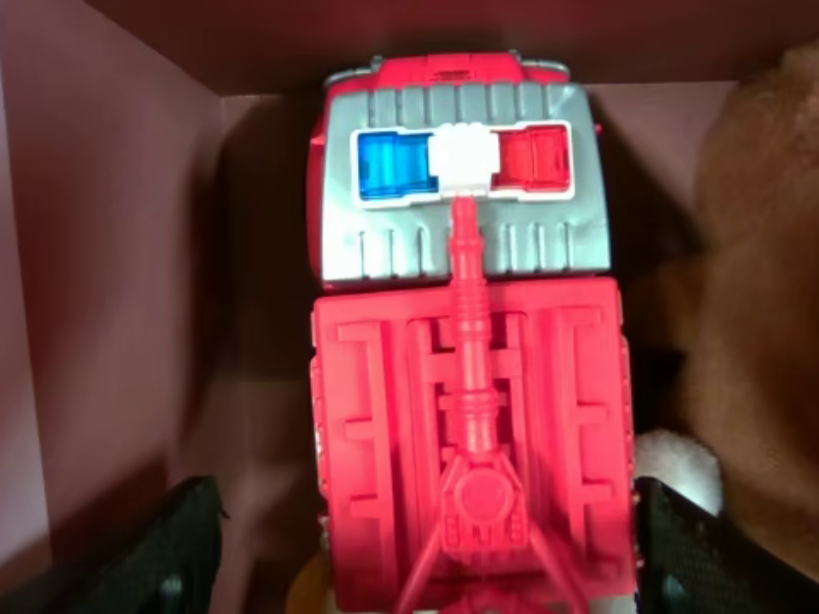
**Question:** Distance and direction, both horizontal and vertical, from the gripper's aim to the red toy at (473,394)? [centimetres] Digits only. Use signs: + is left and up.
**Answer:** (-0.8, +2.5)

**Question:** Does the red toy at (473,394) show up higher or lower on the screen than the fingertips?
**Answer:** higher

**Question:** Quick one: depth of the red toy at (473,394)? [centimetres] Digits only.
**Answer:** 8.1

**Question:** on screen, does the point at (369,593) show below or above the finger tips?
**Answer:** below

